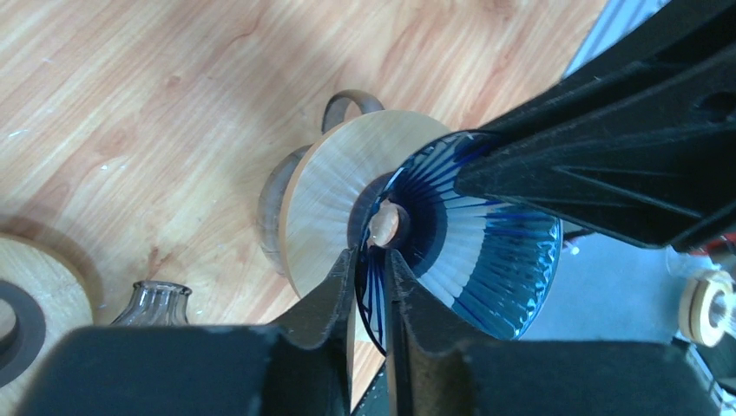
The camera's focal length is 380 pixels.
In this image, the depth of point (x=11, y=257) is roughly 18 centimetres.
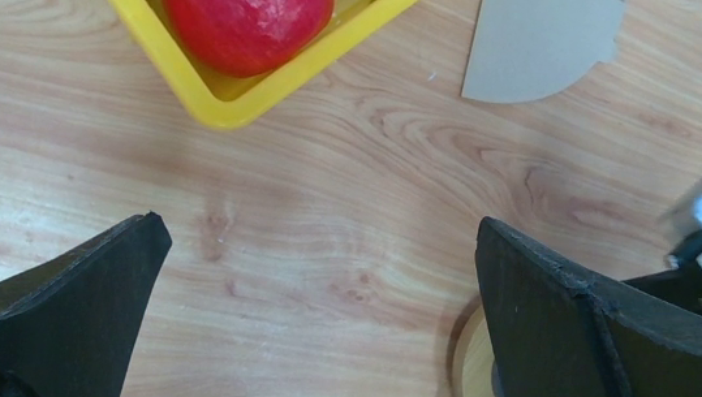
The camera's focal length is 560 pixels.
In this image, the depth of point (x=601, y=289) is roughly 10 centimetres.
